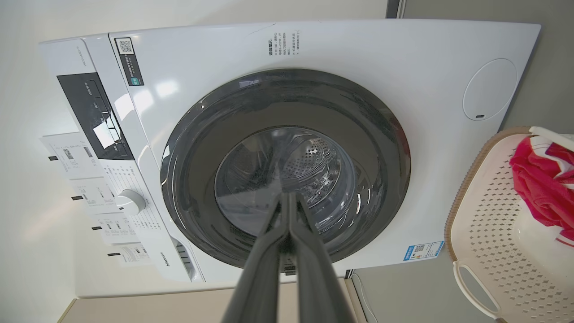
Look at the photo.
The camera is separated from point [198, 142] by 397 mm.
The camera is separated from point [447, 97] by 393 mm.
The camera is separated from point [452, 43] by 354 mm.
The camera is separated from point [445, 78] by 378 mm.
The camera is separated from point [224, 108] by 376 mm.
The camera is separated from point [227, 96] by 371 mm.
